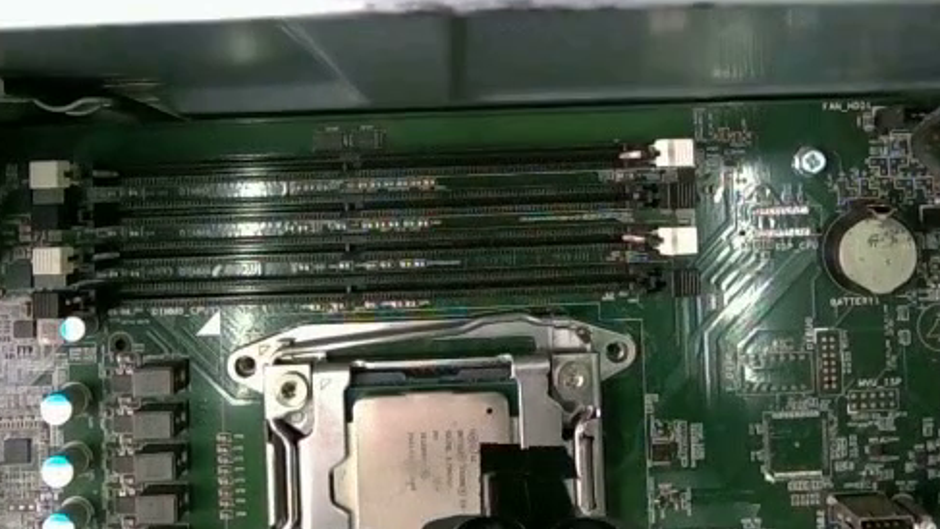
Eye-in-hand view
### grey square visible? Yes or no?
Yes

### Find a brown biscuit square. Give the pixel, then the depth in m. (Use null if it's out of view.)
null

### Tell me the distance from the camera to the round silver coin battery. Round it. (Use null if it's out of view.)
Approximately 0.19 m

